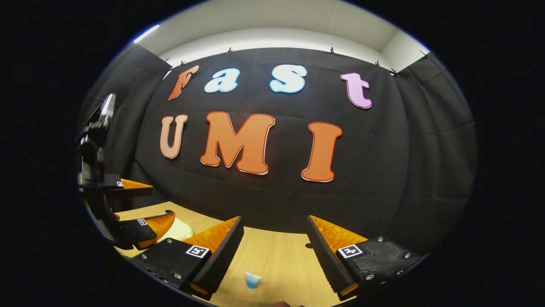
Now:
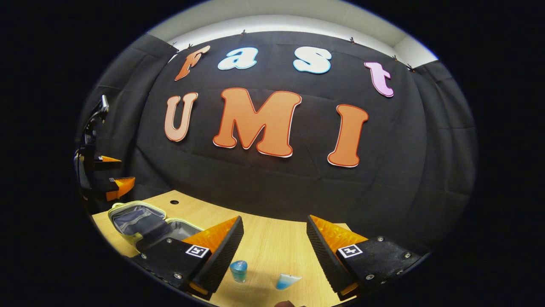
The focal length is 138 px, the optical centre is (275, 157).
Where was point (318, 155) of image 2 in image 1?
[292, 172]
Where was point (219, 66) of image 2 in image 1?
[206, 89]
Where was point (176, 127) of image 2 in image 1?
[170, 145]
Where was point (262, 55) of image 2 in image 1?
[243, 77]
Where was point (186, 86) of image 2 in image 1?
[178, 107]
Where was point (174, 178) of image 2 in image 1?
[168, 190]
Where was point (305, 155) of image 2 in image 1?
[280, 172]
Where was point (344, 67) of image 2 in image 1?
[318, 82]
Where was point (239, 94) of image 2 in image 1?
[221, 118]
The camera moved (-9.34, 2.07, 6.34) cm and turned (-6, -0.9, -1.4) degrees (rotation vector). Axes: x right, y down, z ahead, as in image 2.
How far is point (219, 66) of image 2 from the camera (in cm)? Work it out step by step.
In image 1: (206, 89)
Lens distortion: too large to triangulate
Estimated depth ≈ 55.8 cm
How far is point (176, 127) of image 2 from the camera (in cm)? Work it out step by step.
In image 1: (170, 145)
Lens distortion: too large to triangulate
Estimated depth ≈ 60.6 cm
